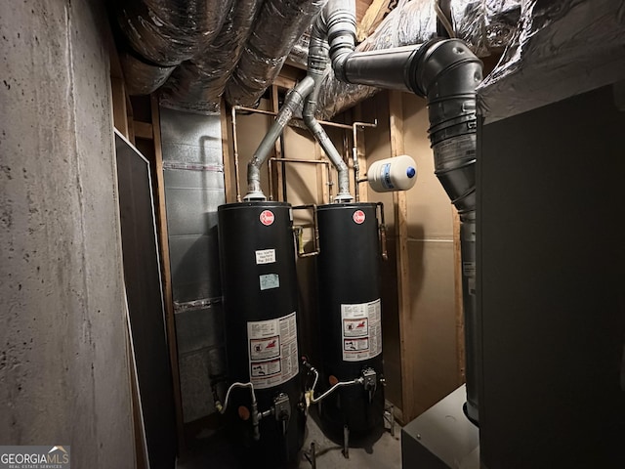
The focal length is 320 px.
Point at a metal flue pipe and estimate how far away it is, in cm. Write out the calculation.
Location: (273, 138)
Edge pixels: (243, 199), (306, 76)
Size in the image = sqrt((306 - 243)^2 + (199 - 76)^2) = 138 px
True size ≈ 98.4 cm
Depth = focal length * true size / size in the image = 320 * 98.4 / 138 = 228.2 cm
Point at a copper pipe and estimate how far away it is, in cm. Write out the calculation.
Location: (295, 118)
Edge pixels: (232, 106), (370, 124)
Size in the image = sqrt((370 - 232)^2 + (124 - 106)^2) = 139 px
True size ≈ 115.4 cm
Depth = focal length * true size / size in the image = 320 * 115.4 / 139 = 265.7 cm
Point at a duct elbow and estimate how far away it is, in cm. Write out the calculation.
Location: (444, 69)
Edge pixels: (409, 72), (481, 65)
Size in the image = sqrt((481 - 409)^2 + (72 - 65)^2) = 72 px
True size ≈ 31.9 cm
Depth = focal length * true size / size in the image = 320 * 31.9 / 72 = 141.8 cm
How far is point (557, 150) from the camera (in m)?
0.903
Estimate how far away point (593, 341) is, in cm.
86.6
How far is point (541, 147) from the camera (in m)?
0.927
